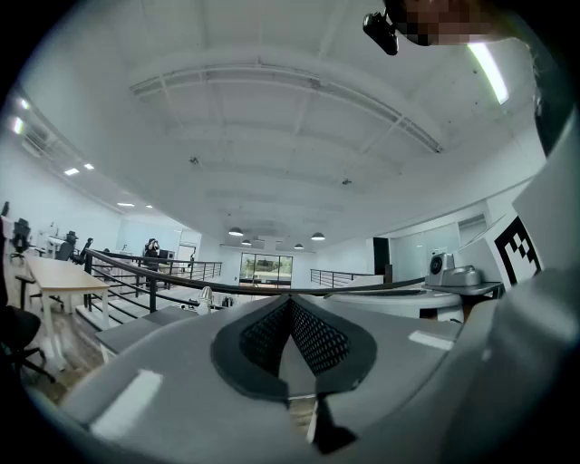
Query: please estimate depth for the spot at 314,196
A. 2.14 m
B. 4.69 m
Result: B
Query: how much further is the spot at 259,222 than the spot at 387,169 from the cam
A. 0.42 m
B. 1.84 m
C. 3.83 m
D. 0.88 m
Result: C
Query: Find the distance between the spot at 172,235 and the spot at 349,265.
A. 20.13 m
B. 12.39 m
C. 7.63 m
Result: C
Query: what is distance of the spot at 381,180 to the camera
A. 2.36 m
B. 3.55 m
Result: B
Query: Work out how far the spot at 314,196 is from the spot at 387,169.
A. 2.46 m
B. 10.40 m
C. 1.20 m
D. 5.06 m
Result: A
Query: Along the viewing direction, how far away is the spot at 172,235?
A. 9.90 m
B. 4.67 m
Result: B
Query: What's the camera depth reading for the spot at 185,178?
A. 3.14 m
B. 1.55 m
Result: A
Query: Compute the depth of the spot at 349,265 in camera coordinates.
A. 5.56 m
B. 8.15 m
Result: A
